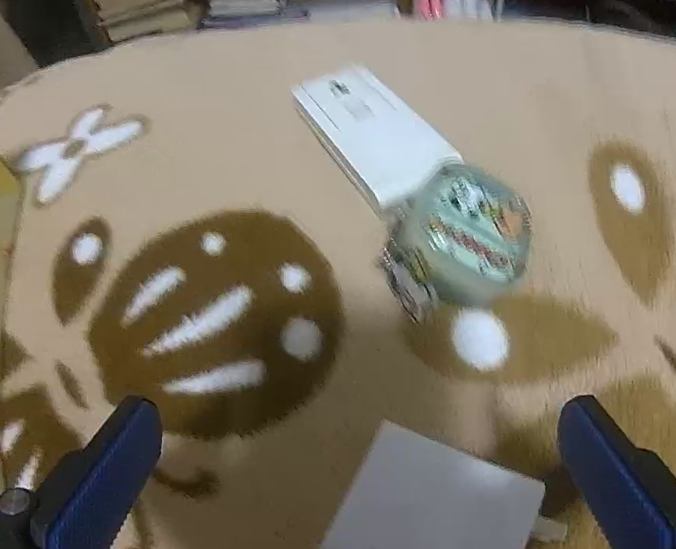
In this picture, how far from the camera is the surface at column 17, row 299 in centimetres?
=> Roughly 22.1 centimetres.
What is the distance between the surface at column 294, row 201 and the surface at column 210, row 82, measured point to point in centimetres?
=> Just about 13.5 centimetres.
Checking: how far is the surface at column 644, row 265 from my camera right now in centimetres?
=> Estimated at 19.8 centimetres.
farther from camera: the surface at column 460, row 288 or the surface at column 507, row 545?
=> My answer is the surface at column 460, row 288.
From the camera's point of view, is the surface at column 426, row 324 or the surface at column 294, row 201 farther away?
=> The surface at column 294, row 201 is deeper.
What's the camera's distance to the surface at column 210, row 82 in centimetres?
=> Looks like 30.6 centimetres.
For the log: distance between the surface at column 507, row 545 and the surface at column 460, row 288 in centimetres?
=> Straight line: 9.9 centimetres.
